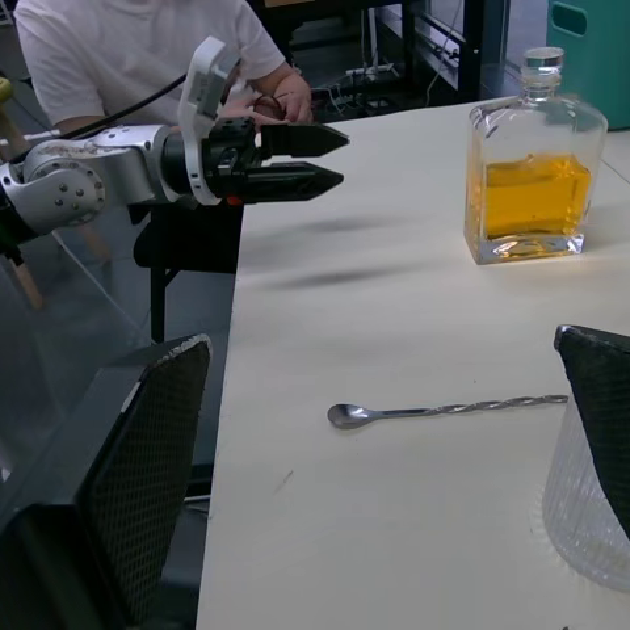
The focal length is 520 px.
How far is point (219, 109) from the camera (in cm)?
40.0
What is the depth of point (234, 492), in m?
0.287
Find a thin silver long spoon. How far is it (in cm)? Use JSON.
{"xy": [345, 416], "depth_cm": 32.1}
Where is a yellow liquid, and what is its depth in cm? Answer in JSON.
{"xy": [536, 196], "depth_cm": 39.3}
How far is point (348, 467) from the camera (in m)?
0.294
